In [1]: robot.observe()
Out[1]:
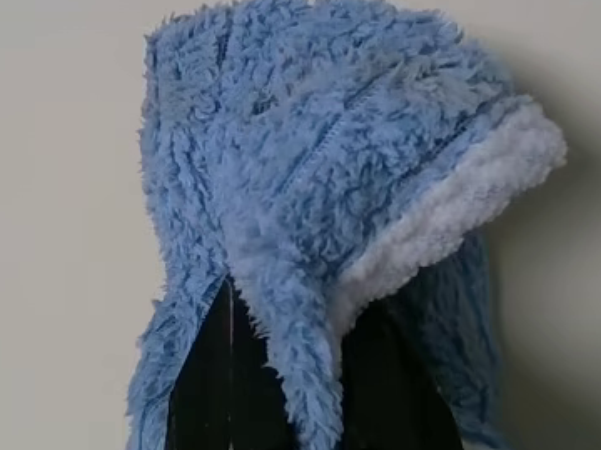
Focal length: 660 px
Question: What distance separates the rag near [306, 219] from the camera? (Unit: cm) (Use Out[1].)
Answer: Depth: 9.7 cm.

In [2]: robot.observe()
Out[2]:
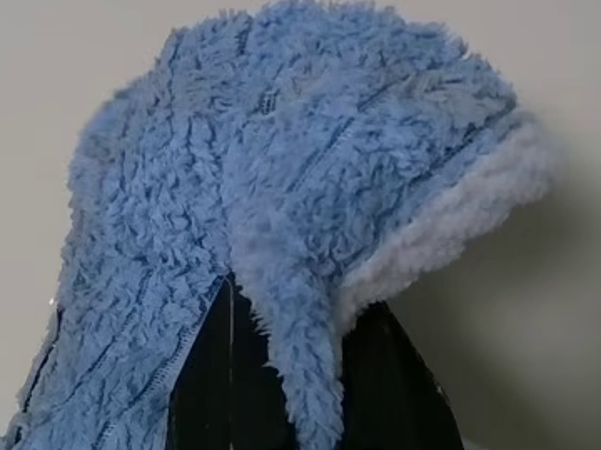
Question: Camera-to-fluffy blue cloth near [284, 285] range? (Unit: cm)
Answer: It's about 9.2 cm away.

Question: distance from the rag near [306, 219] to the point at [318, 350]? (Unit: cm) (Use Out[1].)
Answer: Estimated: 2.1 cm.

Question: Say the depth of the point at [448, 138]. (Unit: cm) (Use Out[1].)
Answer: I'd estimate 10.3 cm.

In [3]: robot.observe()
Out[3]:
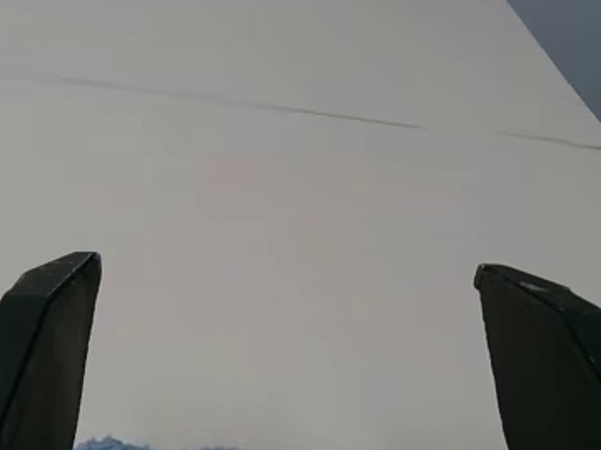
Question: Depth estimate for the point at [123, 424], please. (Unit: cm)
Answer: Maybe 19.4 cm.

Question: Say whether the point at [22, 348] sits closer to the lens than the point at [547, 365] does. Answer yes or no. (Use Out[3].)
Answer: yes

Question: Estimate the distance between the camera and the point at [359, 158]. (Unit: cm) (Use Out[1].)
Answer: Roughly 9.9 cm.

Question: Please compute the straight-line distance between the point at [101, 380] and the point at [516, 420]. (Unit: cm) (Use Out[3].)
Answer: Approximately 13.7 cm.

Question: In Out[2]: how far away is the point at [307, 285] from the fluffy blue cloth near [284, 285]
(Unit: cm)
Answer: Looks like 0.3 cm.

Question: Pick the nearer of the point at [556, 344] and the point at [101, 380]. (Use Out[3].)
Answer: The nearer one is the point at [556, 344].

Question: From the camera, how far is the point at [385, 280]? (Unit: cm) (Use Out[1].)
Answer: Approximately 10.1 cm.

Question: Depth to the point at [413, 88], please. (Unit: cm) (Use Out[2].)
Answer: Approximately 10.5 cm.

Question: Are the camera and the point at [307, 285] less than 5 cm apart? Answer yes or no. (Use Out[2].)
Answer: no

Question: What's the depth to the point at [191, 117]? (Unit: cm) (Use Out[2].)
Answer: Approximately 11.4 cm.

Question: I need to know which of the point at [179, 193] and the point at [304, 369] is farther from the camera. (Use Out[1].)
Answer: The point at [179, 193] sits farther back.

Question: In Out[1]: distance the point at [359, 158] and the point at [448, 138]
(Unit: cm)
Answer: The distance is about 1.5 cm.

